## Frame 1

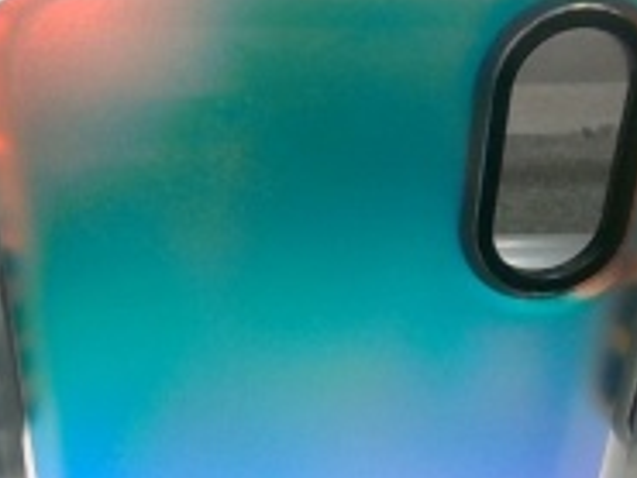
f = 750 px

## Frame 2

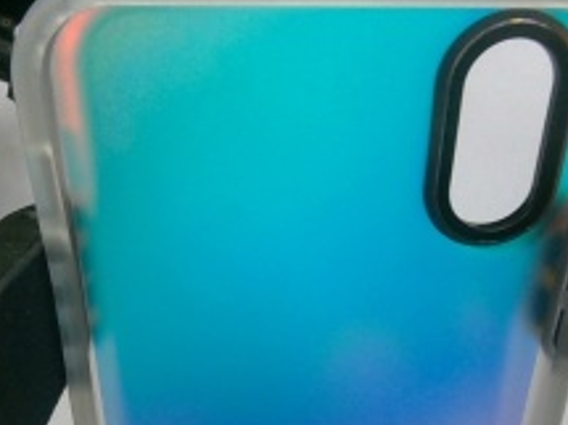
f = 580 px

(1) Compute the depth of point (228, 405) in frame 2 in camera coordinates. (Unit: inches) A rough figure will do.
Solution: The depth is 4 in.
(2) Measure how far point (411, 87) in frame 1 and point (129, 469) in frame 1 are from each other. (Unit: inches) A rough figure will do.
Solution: Approximately 2 in.
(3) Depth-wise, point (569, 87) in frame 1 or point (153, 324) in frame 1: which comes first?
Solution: It's point (153, 324) in frame 1.
